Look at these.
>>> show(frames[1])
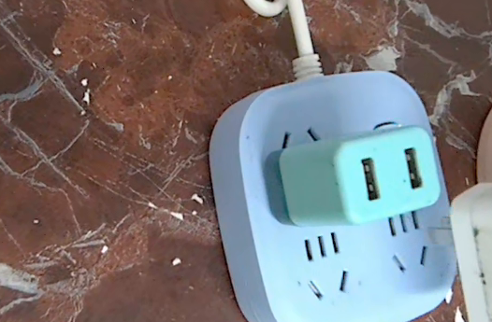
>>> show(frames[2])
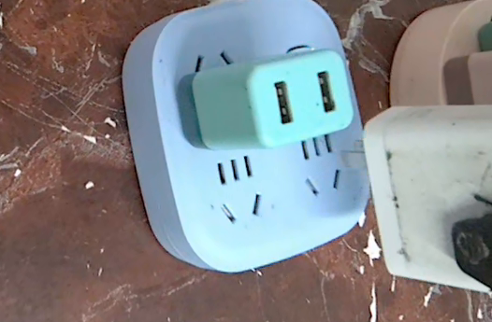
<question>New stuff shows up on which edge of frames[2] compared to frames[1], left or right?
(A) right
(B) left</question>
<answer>(A)</answer>
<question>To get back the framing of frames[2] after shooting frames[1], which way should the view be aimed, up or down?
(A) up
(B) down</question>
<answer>(B)</answer>
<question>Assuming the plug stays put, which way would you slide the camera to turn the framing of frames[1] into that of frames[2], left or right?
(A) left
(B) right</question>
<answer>(B)</answer>
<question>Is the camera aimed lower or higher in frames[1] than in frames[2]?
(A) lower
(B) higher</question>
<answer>(B)</answer>
